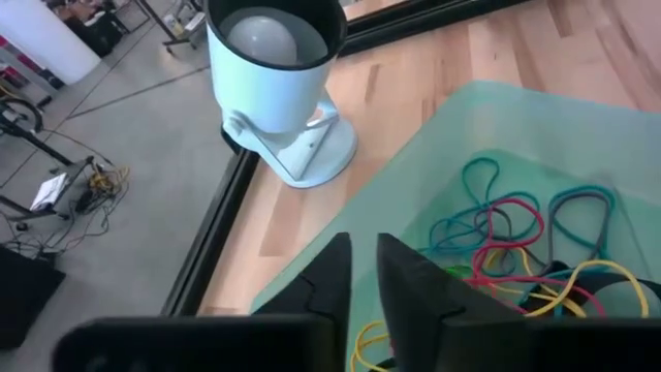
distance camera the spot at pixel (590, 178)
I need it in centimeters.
24 cm.
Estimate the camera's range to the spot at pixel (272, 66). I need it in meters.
0.24 m.
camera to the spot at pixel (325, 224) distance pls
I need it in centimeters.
33 cm.
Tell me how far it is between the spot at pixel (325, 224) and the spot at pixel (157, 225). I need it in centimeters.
188 cm.
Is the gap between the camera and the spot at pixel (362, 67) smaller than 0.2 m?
No.
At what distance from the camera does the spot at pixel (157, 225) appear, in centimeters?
191 cm.
